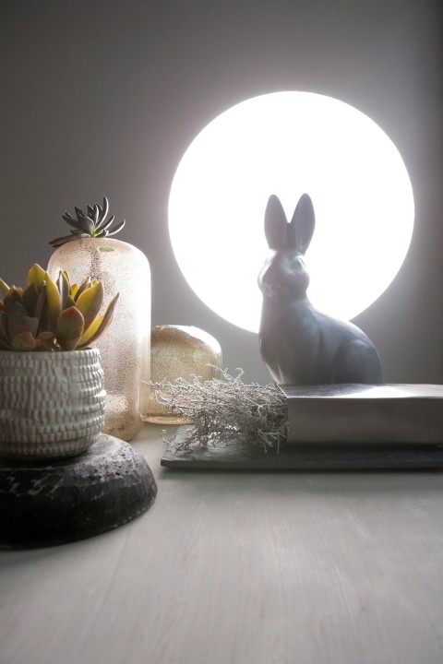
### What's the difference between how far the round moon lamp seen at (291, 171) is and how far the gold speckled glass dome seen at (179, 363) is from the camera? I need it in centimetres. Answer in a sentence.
The extra depth of the round moon lamp seen at (291, 171) over the gold speckled glass dome seen at (179, 363) is 19.0 cm.

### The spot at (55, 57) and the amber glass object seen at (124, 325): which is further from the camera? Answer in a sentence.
As for the spot at (55, 57) and the amber glass object seen at (124, 325), the farther away is the spot at (55, 57).

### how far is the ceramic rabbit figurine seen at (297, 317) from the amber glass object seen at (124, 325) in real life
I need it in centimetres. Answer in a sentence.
Taking depth into account, the amber glass object seen at (124, 325) and the ceramic rabbit figurine seen at (297, 317) are 22.0 cm apart.

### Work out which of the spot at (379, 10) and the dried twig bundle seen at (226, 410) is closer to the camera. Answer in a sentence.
Comparing how far the spot at (379, 10) and the dried twig bundle seen at (226, 410) are from the camera, the nearer is the dried twig bundle seen at (226, 410).

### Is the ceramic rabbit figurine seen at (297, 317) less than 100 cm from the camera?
yes

